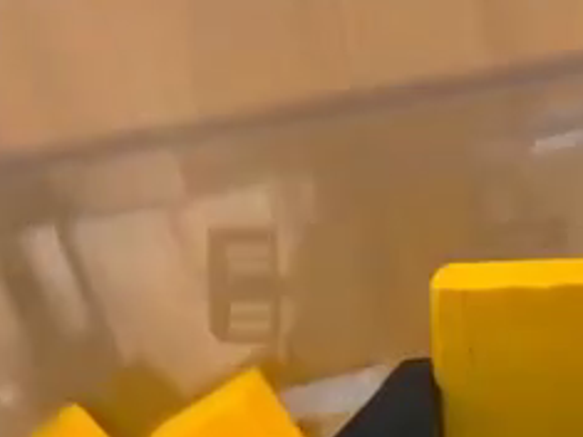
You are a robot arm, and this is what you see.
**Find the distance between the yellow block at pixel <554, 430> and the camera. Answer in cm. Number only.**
8.9

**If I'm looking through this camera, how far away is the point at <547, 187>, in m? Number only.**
0.228

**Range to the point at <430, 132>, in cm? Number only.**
23.0

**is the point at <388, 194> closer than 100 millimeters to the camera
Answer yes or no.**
No.

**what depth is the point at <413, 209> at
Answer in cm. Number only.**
23.1

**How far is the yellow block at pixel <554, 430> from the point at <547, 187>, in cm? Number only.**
15.0

